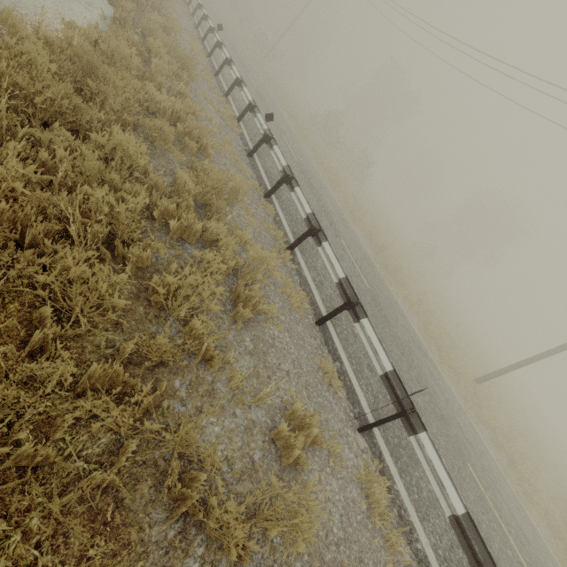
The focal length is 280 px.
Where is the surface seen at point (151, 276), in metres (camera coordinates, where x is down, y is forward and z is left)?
(-0.08, 3.53, 1.64)

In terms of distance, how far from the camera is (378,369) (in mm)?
5004

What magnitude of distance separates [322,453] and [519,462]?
11992 mm

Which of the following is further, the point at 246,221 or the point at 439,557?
the point at 246,221

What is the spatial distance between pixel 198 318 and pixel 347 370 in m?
3.28

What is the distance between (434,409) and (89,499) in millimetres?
7588

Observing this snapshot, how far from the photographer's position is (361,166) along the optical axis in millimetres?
32219

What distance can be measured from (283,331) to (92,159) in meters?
3.54

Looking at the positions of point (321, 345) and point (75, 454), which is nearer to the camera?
point (75, 454)

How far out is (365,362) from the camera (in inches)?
237

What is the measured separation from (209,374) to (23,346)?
166cm

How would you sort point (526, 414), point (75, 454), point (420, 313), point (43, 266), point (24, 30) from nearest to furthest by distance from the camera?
point (75, 454) < point (43, 266) < point (24, 30) < point (420, 313) < point (526, 414)

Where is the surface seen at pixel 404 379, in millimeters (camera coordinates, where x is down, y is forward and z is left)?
(2356, 6949, -2964)

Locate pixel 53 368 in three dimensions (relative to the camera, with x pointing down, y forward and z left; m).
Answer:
(0.67, 2.24, 1.82)

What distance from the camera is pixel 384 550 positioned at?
3.63m

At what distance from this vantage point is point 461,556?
443 cm

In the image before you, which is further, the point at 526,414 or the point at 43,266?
the point at 526,414

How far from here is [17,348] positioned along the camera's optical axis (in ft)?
7.46

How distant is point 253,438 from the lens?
3168 mm

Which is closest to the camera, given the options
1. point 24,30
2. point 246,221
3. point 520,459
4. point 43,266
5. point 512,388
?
point 43,266

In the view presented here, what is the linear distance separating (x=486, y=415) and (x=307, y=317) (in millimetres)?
10466

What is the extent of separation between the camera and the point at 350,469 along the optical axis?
405 cm
